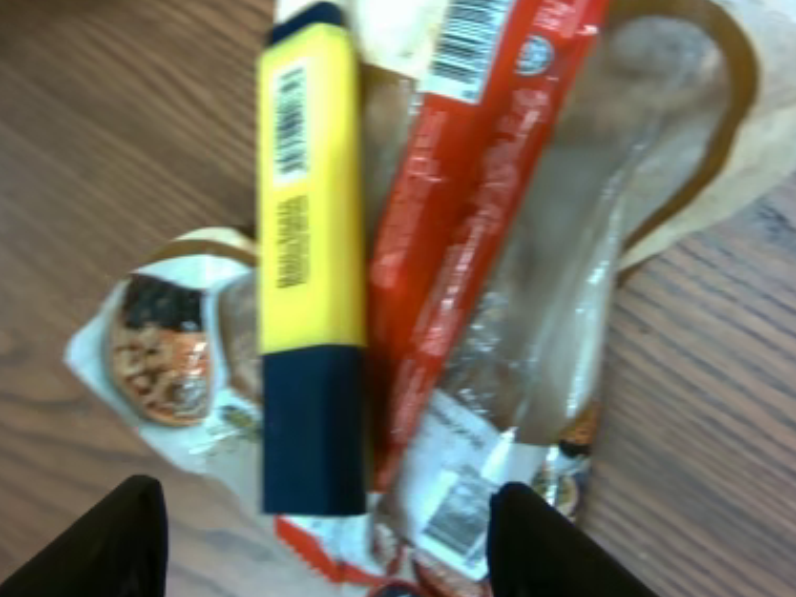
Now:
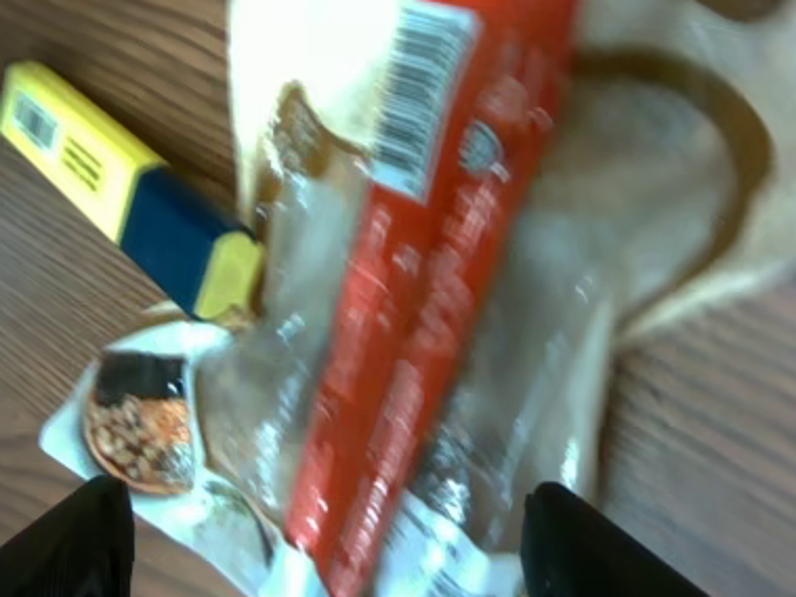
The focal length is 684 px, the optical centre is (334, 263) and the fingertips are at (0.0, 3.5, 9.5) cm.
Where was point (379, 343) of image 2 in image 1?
[430, 233]
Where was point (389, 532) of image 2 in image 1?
[415, 436]
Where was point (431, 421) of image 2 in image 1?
[473, 308]
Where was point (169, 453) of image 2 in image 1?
[180, 386]
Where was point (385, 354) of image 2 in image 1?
[436, 242]
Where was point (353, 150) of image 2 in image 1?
[400, 78]
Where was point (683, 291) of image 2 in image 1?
[677, 219]
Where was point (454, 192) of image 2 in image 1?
[511, 95]
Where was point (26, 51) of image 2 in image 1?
out of view
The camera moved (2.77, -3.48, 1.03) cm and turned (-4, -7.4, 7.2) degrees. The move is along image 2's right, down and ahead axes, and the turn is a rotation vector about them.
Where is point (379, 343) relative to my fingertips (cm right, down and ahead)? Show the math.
Match in image 1: (430, 233)
Lens distortion: small
Corrected for the turn = (430, 233) rotated by (4, 7.4, -7.2) degrees = (515, 166)
Shift in y = 166 − 343 = -177 px
Pixels from centre = 166 − 263 = -97 px
Depth = (focal length × move down − pixels from centre × move ahead) ÷ shift = (684 × (-3.48) − (-97) × 1.03) ÷ (-177) = (-2380.32 − (-99.91)) ÷ (-177) = -2280.41 ÷ (-177) = 12.9 cm
Right of the camera = (x − centre x) × depth ÷ focal length = (379 − 334) × 12.9 ÷ 684 = 0.8 cm
Down from the camera = (y − centre y) × depth ÷ focal length = (343 − 263) × 12.9 ÷ 684 = 1.5 cm
Offset = (right, down, depth) − fingertips = (0.8, 1.5, 12.9) − (0.0, 3.5, 9.5) = (0.8, -2.0, 3.4) cm
Between the fingers? no
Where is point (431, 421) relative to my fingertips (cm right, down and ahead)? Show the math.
Match in image 1: (473, 308)
Lens distortion: small
Corrected for the turn = (473, 308) rotated by (4, 7.4, -7.2) degrees = (569, 237)
Shift in y = 237 − 421 = -184 px
Pixels from centre = 237 − 263 = -26 px
Depth = (focal length × move down − pixels from centre × move ahead) ÷ shift = (684 × (-3.48) − (-26) × 1.03) ÷ (-184) = (-2380.32 − (-26.78)) ÷ (-184) = -2353.54 ÷ (-184) = 12.8 cm
Right of the camera = (x − centre x) × depth ÷ focal length = (431 − 334) × 12.8 ÷ 684 = 1.8 cm
Down from the camera = (y − centre y) × depth ÷ focal length = (421 − 263) × 12.8 ÷ 684 = 3.0 cm
Offset = (right, down, depth) − fingertips = (1.8, 3.0, 12.8) − (0.0, 3.5, 9.5) = (1.8, -0.5, 3.3) cm
Between the fingers? no
